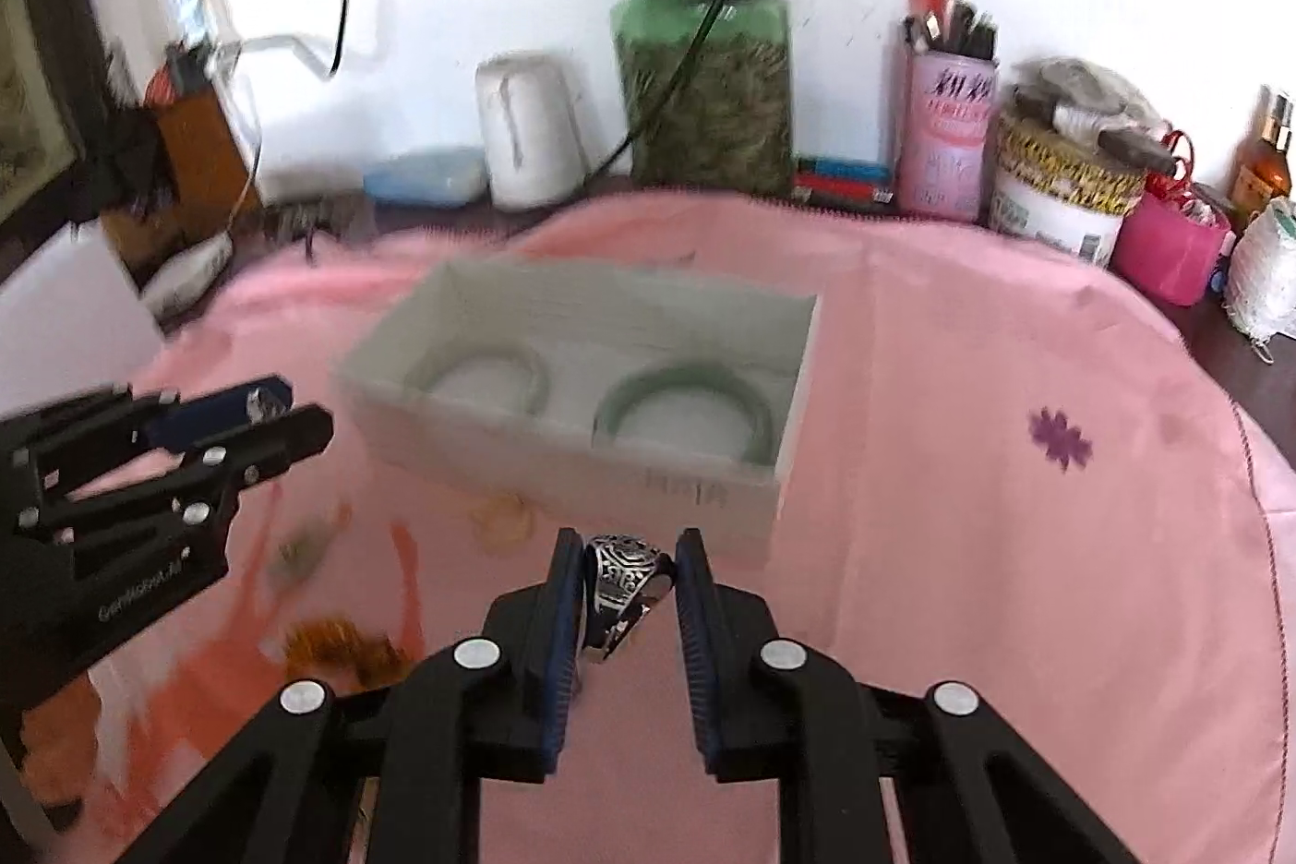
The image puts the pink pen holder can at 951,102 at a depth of 260 millimetres.
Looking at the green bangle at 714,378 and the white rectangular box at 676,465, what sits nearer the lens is the white rectangular box.
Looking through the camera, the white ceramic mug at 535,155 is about 386 millimetres away.
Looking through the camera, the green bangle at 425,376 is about 273 millimetres away.
